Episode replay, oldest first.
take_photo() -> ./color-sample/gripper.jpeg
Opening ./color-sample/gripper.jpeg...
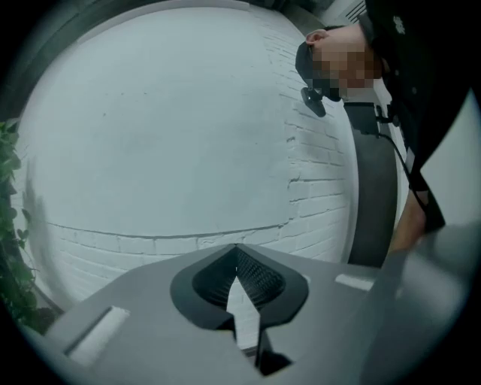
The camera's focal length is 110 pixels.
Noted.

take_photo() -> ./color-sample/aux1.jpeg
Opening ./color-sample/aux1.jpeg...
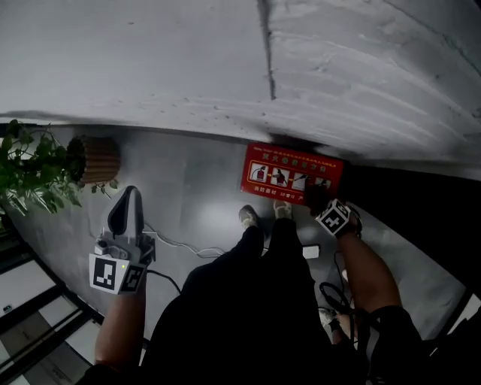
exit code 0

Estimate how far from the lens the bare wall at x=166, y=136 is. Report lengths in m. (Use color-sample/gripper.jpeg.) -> 0.234 metres.
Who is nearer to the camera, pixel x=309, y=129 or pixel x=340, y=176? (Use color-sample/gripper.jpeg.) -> Pixel x=309, y=129.
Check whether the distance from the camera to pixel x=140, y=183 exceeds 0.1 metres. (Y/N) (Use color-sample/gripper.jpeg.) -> Y.
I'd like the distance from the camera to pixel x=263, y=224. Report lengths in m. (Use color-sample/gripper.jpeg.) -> 0.305 metres.
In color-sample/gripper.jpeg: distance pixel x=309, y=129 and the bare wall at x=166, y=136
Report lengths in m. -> 0.451 metres.
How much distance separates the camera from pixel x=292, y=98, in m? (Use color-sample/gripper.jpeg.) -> 0.323 metres.
